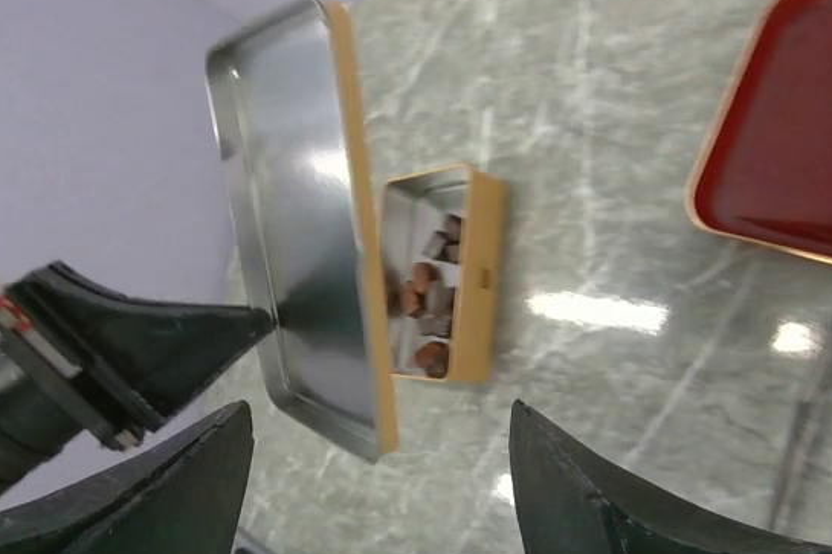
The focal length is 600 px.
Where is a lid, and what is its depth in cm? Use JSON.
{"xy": [284, 87], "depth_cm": 25.3}
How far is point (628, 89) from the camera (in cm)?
46.8
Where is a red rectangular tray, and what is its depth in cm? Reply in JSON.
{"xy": [786, 168], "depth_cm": 38.0}
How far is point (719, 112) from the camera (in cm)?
39.9
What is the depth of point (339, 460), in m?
0.677
